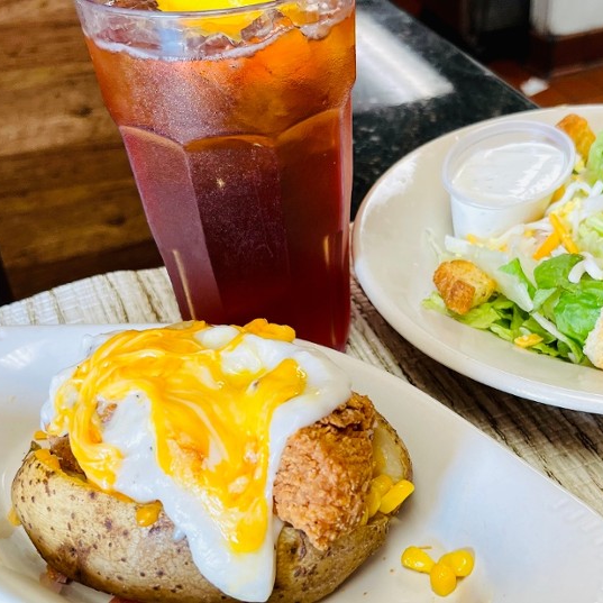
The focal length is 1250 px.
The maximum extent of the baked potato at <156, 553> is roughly 11.2 centimeters.
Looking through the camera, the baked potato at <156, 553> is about 38.4 centimeters away.
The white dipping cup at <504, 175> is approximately 6.7 centimeters in width.
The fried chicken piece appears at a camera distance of 38.2 centimeters.
